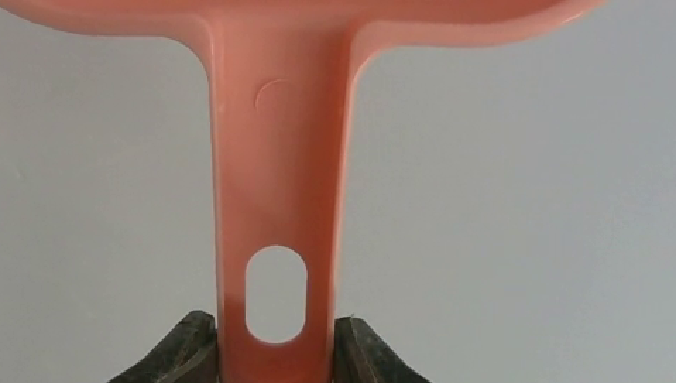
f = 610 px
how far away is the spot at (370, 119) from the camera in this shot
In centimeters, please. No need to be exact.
around 35 cm
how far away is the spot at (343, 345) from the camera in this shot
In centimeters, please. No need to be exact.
around 11 cm
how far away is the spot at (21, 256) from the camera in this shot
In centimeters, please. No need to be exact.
around 34 cm
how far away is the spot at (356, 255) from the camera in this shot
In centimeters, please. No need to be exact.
around 34 cm
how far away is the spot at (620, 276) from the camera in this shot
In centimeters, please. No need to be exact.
around 34 cm
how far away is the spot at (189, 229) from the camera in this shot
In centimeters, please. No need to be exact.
around 35 cm
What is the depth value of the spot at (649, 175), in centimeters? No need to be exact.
around 34 cm
